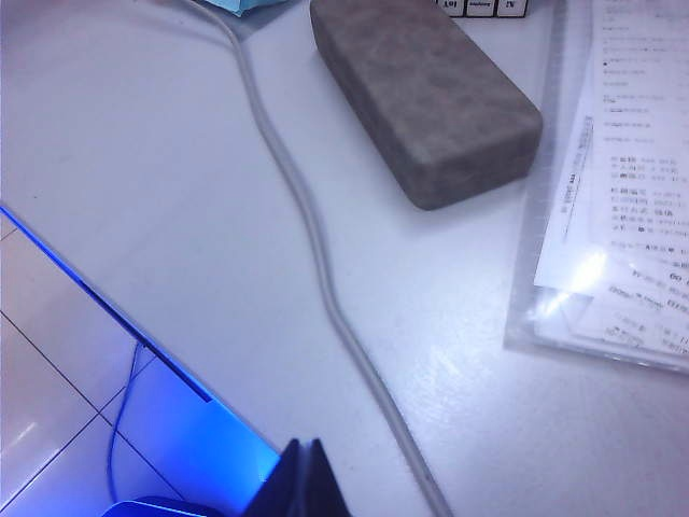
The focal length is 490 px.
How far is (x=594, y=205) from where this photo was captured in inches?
8.42

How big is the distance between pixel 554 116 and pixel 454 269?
10.6 cm

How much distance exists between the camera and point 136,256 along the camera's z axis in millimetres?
234

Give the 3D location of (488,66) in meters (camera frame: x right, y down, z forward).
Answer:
(0.065, -0.090, 0.231)

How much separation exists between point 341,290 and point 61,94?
0.241m

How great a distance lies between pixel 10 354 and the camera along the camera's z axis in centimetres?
106.5

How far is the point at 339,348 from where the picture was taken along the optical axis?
0.642 ft

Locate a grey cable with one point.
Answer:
(318, 246)

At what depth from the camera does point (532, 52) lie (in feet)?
0.943

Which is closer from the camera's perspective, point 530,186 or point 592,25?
point 530,186

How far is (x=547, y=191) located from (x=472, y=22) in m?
0.147

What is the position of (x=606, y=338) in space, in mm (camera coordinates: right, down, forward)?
(95, 30, 182)

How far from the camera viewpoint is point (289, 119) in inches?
10.98

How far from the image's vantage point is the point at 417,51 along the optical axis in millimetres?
244

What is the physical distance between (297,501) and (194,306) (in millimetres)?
146

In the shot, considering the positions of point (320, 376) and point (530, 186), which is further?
point (530, 186)

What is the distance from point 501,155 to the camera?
8.41 inches

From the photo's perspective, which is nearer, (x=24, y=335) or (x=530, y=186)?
(x=530, y=186)
